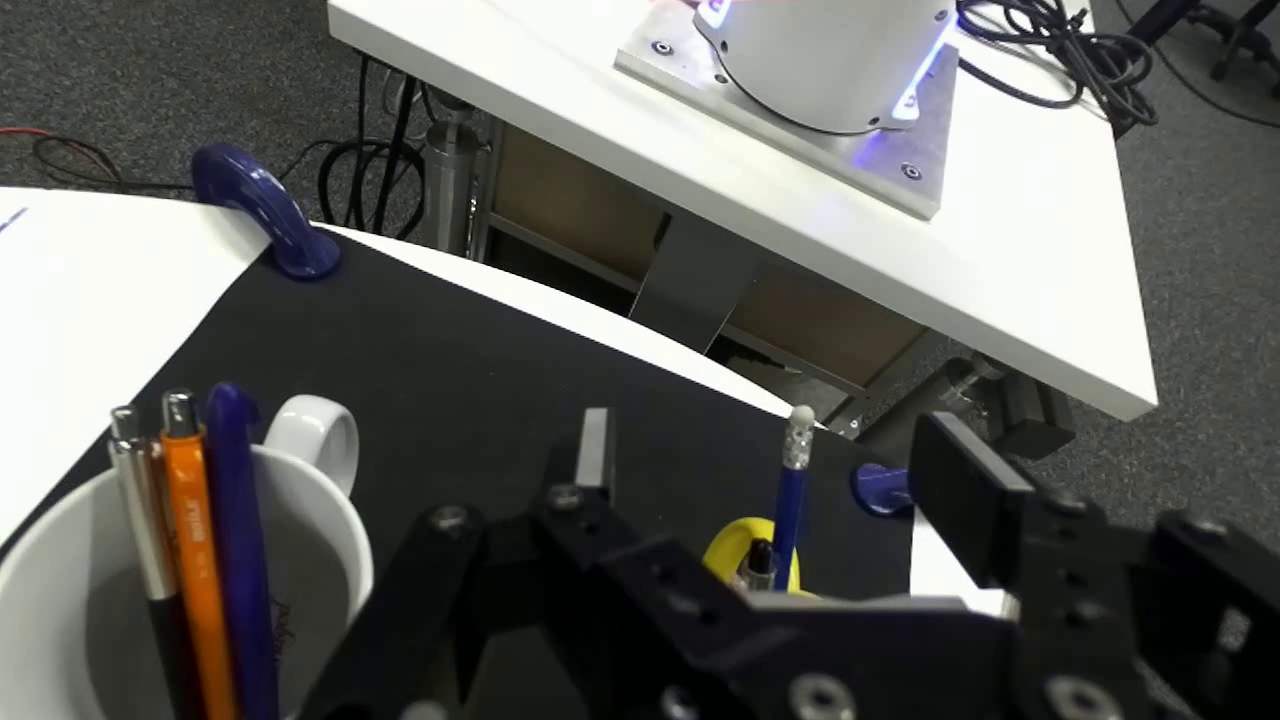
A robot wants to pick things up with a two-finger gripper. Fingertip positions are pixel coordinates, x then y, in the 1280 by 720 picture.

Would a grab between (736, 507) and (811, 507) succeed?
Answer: Yes

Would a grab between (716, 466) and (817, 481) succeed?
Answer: Yes

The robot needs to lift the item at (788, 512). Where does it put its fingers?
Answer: [[735, 511], [815, 503]]

